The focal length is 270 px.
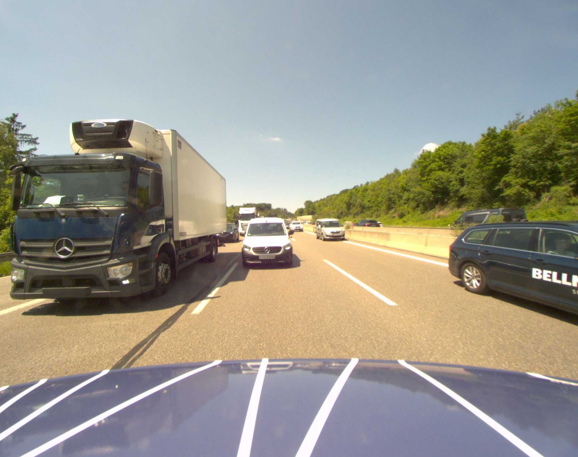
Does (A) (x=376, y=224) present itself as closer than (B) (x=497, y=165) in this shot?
Yes

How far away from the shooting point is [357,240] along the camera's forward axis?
20.4 m

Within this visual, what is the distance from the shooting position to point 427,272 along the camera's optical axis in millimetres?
8727

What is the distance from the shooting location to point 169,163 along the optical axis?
6.21 metres

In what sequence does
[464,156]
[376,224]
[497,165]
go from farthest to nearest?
1. [464,156]
2. [497,165]
3. [376,224]

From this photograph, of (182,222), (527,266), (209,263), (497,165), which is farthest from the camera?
(497,165)

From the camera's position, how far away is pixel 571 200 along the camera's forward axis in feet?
117

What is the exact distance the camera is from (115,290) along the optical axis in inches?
170

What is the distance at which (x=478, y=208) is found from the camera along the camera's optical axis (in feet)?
160

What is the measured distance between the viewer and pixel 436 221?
5501 centimetres

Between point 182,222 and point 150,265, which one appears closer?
point 150,265

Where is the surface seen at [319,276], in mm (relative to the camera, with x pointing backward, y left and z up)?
(-8112, -836, -1457)

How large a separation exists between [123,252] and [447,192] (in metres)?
68.3

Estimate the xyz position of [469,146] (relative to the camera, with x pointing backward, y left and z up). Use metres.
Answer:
(-57.55, -36.06, 16.68)

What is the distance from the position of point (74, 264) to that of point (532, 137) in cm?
5192

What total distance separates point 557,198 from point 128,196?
47.0 m

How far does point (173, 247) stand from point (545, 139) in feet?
162

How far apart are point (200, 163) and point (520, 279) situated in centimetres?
842

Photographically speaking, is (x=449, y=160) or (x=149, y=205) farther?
(x=449, y=160)

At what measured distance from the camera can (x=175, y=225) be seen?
20.8 feet

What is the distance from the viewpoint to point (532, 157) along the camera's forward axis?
4118 cm

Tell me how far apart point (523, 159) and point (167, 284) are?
165 feet

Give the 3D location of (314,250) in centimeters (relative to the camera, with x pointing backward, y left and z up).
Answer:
(-1571, -133, -127)
